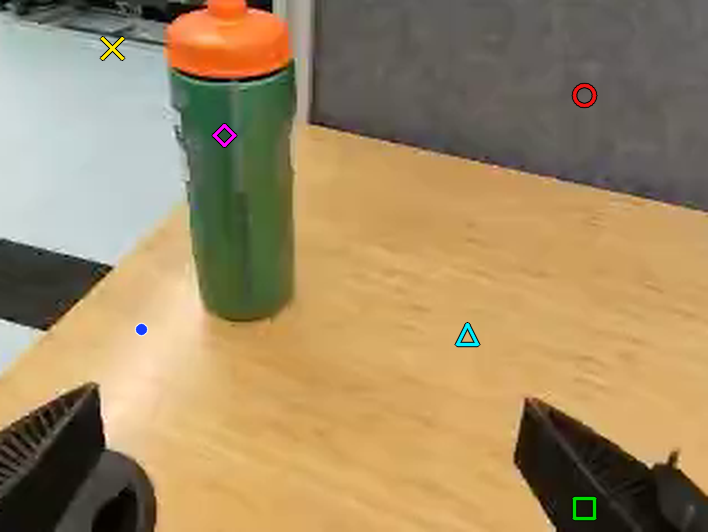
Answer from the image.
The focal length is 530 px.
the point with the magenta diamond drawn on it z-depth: 30.0 centimetres.
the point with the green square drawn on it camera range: 14.4 centimetres.
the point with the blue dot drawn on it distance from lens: 39.0 centimetres.
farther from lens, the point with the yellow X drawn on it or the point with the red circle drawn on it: The point with the yellow X drawn on it.
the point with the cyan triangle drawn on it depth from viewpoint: 42.0 centimetres.
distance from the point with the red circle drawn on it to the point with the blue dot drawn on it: 48.6 centimetres.
